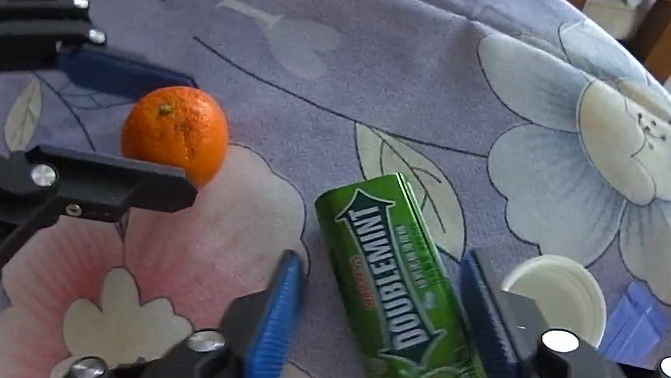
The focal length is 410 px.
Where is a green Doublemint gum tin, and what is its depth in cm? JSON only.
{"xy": [409, 319], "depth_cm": 11.2}
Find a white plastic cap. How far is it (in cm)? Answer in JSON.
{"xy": [556, 296], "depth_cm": 12.8}
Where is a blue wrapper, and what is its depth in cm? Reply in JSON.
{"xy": [636, 319], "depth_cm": 12.0}
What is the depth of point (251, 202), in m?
0.145
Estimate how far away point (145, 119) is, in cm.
13.0
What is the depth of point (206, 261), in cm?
13.3
